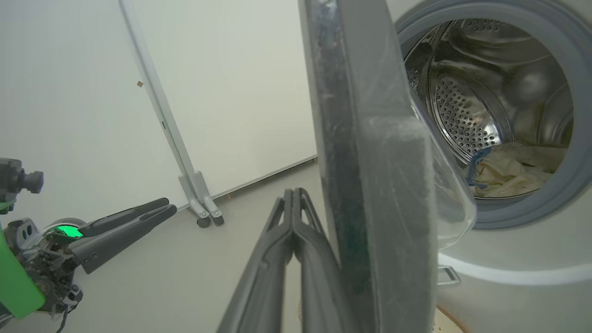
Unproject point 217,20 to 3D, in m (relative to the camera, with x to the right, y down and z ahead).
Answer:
(-0.338, -0.624, 0.979)

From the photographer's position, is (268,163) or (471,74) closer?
(471,74)

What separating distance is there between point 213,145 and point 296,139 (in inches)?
18.92

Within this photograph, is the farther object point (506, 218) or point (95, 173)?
point (95, 173)

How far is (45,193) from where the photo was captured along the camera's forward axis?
0.88 m

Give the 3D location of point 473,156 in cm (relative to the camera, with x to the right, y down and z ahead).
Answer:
(47.2, -1.9, 59.6)

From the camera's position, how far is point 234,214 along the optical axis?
1.15m

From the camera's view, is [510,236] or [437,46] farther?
[437,46]

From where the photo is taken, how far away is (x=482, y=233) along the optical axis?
347 millimetres

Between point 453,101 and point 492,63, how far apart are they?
0.11 m

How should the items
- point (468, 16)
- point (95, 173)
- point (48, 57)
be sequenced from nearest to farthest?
1. point (468, 16)
2. point (48, 57)
3. point (95, 173)

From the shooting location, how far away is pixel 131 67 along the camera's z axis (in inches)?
35.47

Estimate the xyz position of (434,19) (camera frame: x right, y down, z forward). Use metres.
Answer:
(0.183, -0.191, 0.296)

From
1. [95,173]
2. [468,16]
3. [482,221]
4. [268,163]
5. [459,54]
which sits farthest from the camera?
[268,163]

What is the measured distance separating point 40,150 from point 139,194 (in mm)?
390

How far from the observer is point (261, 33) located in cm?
108.3

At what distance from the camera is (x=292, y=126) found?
132.3cm

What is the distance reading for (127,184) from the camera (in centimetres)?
101.7

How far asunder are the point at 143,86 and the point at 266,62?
1.836ft

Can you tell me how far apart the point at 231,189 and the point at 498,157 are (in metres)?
1.12

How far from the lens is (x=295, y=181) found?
4.411 feet

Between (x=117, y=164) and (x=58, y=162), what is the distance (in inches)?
7.97

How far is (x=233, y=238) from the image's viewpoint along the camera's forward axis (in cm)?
97.0
